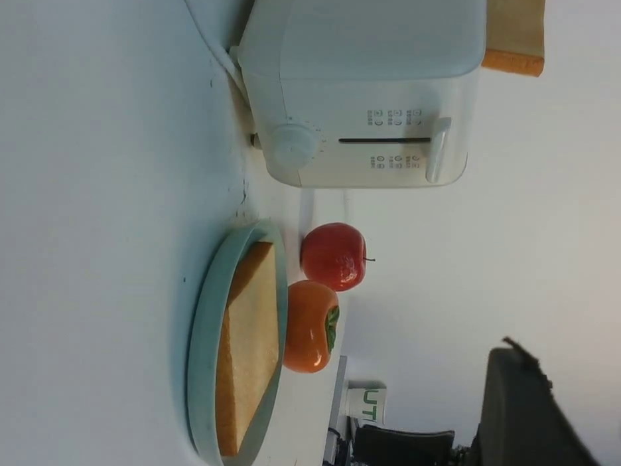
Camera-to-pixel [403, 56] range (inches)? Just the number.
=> 14.1
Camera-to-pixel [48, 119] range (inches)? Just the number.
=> 8.9
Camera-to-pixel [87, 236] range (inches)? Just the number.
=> 10.0
